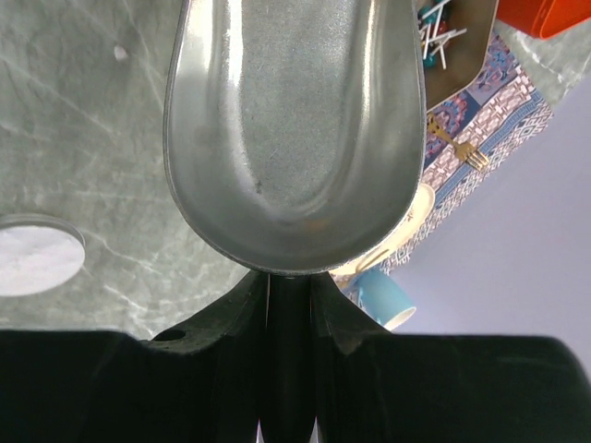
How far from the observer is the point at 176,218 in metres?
0.353

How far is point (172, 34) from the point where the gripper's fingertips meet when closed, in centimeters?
18.0

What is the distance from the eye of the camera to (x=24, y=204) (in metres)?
0.265

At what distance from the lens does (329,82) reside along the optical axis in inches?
4.48

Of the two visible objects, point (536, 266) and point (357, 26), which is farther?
point (536, 266)

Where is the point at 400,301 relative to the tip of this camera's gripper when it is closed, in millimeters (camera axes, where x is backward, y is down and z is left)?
(-527, 134, -187)

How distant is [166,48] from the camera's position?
0.237 metres

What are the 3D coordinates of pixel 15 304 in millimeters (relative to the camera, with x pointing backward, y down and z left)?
(-328, 77, 263)

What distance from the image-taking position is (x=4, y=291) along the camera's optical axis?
0.298 meters

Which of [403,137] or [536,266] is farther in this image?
[536,266]

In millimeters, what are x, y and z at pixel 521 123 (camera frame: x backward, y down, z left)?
(-577, -155, -351)

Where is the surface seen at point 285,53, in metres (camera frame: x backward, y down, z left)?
(-0.110, -0.051, 0.005)

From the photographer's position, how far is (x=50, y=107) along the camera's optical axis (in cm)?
22.7

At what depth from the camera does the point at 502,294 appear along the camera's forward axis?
0.648 m

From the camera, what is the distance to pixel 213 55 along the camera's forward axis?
0.348 feet

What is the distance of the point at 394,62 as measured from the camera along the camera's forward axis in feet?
0.355

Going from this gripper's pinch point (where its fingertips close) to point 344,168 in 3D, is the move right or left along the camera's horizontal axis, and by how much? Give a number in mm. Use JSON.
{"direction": "right", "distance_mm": 20}

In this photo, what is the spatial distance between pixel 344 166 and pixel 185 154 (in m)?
0.052

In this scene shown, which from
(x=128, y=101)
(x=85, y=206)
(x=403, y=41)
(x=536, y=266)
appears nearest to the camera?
(x=403, y=41)

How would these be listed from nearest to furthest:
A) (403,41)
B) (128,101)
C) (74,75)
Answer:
(403,41) < (74,75) < (128,101)

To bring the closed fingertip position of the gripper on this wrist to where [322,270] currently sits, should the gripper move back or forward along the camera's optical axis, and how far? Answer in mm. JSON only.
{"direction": "back", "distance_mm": 38}

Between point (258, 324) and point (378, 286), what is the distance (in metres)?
0.647

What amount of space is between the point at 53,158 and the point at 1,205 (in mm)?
53

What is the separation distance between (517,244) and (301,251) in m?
0.653

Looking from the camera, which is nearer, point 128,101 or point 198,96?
point 198,96

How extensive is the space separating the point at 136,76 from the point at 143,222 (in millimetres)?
142

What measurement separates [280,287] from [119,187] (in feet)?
0.793
